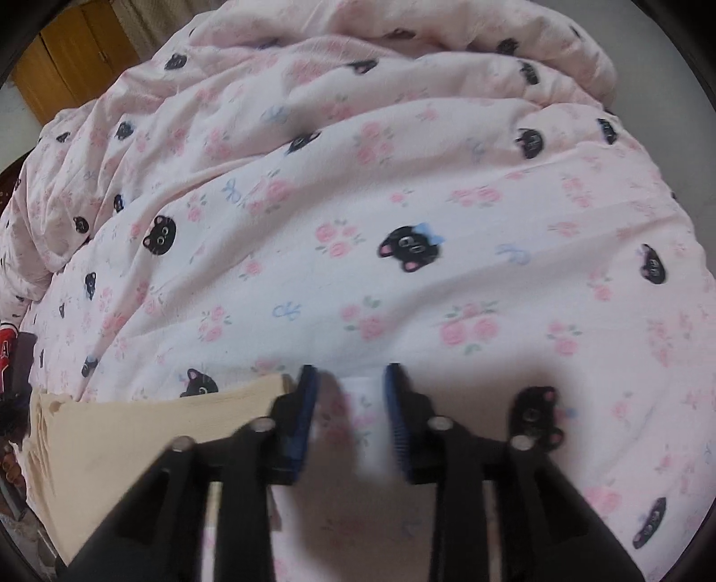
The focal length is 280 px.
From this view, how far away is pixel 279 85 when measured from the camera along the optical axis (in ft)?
0.479

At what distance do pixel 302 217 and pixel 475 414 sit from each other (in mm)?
142

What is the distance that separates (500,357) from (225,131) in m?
0.227

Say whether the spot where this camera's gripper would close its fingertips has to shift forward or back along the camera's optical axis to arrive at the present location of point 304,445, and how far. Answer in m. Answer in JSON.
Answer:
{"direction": "back", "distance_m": 0.051}

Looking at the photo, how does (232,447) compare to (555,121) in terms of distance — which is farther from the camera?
(555,121)

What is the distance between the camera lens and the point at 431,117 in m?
0.145

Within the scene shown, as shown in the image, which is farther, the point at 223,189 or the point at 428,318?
the point at 223,189

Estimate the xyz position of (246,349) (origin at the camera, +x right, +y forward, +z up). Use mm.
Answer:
(-57, 141, -26)

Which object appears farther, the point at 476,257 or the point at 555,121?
the point at 555,121

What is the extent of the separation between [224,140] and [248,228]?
0.085 m

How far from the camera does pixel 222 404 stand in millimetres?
131

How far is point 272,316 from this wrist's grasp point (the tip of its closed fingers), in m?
0.055

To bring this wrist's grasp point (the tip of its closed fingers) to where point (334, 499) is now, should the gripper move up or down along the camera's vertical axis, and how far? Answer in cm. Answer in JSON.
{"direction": "down", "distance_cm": 5.2}

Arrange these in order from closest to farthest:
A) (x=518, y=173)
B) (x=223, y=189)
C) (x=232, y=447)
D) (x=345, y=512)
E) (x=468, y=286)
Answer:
(x=232, y=447)
(x=345, y=512)
(x=468, y=286)
(x=518, y=173)
(x=223, y=189)

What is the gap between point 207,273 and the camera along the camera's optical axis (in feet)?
0.517

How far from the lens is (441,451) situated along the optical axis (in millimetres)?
70

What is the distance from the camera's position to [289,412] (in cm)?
9.0

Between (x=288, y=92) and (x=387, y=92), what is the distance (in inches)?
2.67

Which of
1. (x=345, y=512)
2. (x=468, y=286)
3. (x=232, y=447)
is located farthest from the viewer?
(x=468, y=286)

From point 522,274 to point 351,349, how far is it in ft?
0.311

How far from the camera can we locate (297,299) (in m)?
0.146

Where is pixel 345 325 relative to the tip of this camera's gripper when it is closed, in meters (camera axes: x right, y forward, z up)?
(-0.004, 0.003, 0.025)

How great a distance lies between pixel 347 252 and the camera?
0.152m

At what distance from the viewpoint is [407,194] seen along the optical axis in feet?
0.520

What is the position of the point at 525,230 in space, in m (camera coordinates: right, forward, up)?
(0.097, 0.128, 0.040)

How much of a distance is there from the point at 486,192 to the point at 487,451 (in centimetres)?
14.4

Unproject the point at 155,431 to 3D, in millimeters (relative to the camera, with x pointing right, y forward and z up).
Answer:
(-128, 131, -84)
